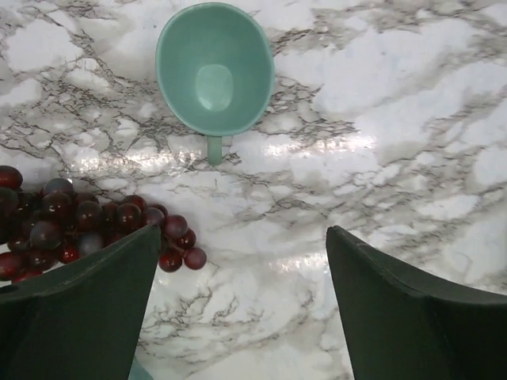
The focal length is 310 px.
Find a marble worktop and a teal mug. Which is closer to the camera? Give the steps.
Marble worktop: pixel (396, 119), depth ≈ 31.8 cm
Teal mug: pixel (215, 67), depth ≈ 27.8 cm
Comparison: 27.8 < 31.8
Answer: teal mug
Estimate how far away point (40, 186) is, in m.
0.266
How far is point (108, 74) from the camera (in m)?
0.268
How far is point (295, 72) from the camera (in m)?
0.296
